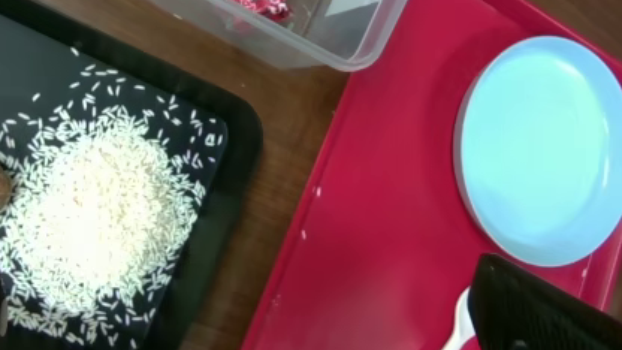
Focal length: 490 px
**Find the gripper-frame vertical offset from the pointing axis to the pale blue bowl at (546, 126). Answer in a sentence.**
It's 12.2 cm down.

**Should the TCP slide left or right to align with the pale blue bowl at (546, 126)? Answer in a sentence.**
It's right for the pale blue bowl.

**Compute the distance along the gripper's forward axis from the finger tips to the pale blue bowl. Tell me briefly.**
About 29.1 cm along the axis.

